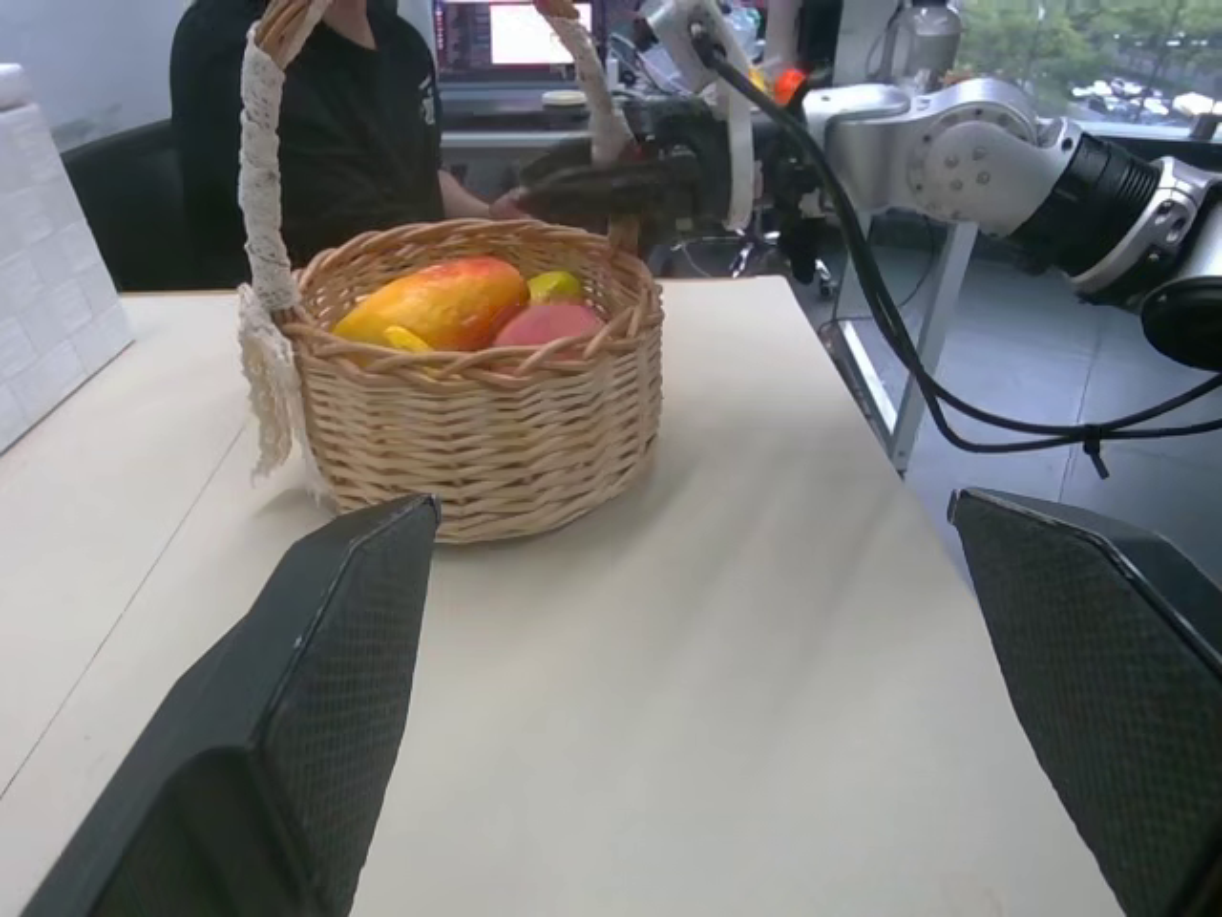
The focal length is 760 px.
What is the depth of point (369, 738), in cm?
7.3
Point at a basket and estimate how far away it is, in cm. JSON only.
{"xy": [524, 438], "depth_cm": 31.9}
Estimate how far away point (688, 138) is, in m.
0.341
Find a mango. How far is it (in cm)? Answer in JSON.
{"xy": [447, 306], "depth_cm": 37.4}
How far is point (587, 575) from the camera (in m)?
0.346
